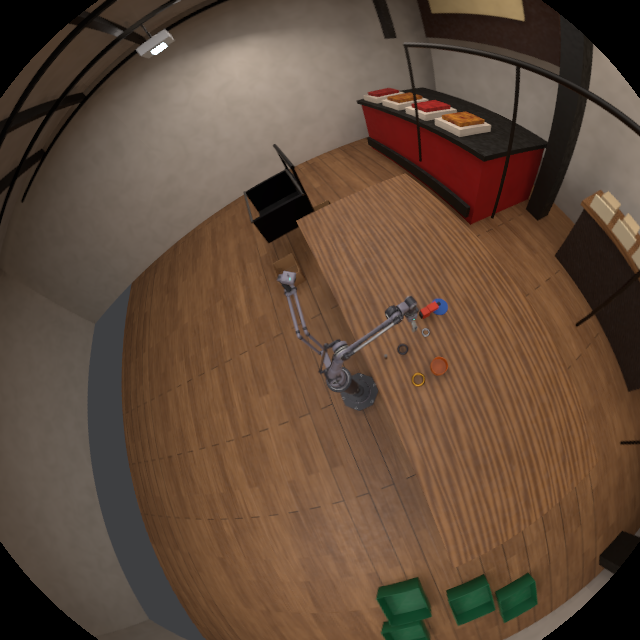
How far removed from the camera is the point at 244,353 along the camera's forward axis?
2832 millimetres

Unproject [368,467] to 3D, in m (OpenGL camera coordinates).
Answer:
(0.464, -1.410, -1.904)

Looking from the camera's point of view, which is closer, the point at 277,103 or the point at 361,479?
the point at 361,479

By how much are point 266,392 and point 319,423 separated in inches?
28.18

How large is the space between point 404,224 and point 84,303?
8.240 meters

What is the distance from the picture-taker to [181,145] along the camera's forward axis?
2976mm

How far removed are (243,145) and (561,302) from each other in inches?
225.51

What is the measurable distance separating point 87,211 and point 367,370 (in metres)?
6.181

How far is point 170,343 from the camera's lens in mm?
3396

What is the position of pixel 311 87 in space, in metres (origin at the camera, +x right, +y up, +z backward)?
(-0.159, 4.359, -2.849)

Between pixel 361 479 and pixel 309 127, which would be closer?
pixel 361 479

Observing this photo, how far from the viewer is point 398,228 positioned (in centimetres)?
179.9

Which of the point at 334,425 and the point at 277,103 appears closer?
the point at 334,425

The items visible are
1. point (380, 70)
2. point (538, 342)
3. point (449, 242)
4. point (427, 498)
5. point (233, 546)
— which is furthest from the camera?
point (380, 70)

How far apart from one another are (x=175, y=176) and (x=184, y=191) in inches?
16.36

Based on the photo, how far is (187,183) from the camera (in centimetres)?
369.4

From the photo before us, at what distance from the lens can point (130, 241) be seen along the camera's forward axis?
4038 millimetres

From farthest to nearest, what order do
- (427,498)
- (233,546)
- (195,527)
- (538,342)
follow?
(195,527)
(233,546)
(538,342)
(427,498)

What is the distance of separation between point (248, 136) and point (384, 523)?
6.118 m

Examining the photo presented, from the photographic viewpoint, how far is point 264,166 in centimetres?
408.9

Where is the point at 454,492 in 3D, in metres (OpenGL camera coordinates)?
(0.802, -1.028, -0.967)

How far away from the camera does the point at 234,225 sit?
4047 mm

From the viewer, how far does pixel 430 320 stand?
4.715 ft
